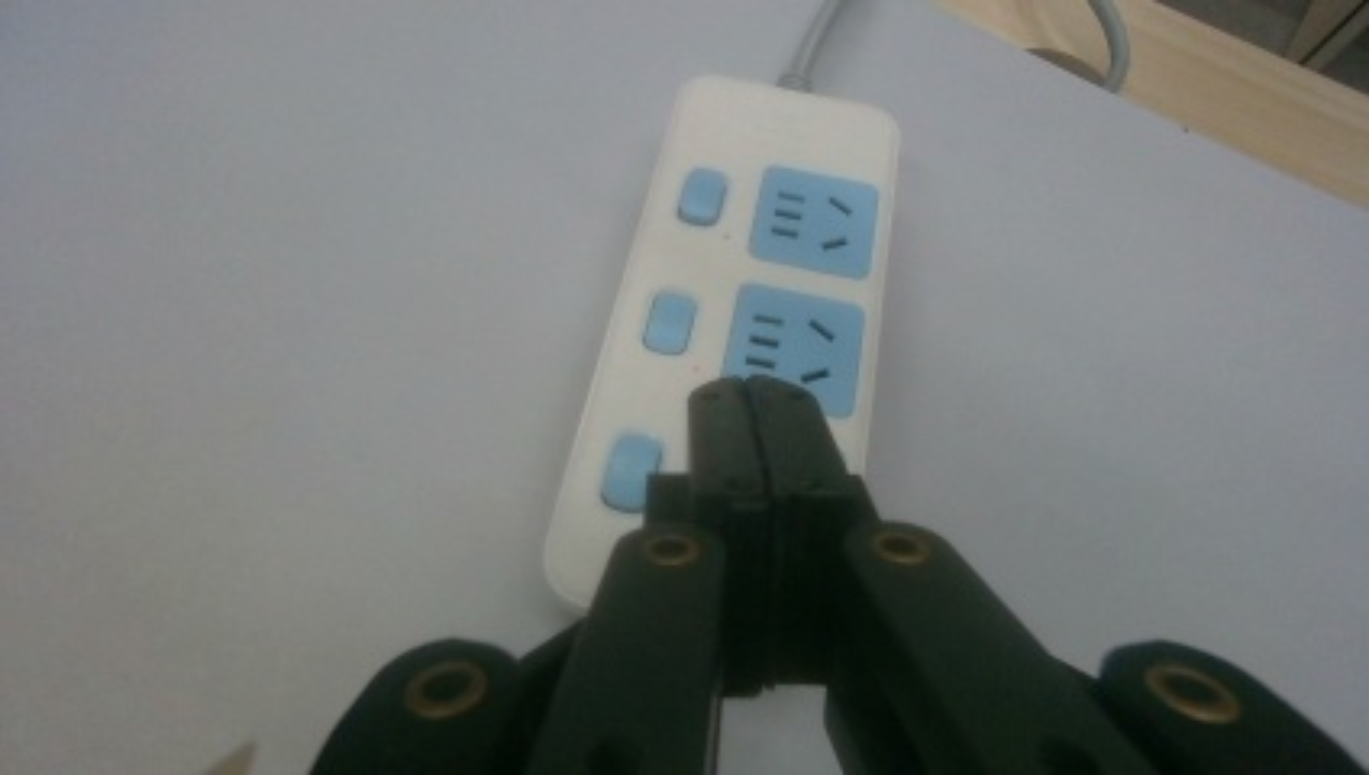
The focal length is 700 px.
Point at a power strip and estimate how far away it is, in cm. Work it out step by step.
Location: (728, 272)
Endpoints: (610, 324), (870, 399)
Size in pixels = sqrt((870 - 610)**2 + (399 - 324)**2) = 271 px
Real size ~ 7.1 cm
Depth = focal length * real size / size in pixels = 700 * 7.1 / 271 = 18.3 cm
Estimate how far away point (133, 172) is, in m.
0.23
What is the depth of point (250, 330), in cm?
21.1
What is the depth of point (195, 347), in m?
0.21
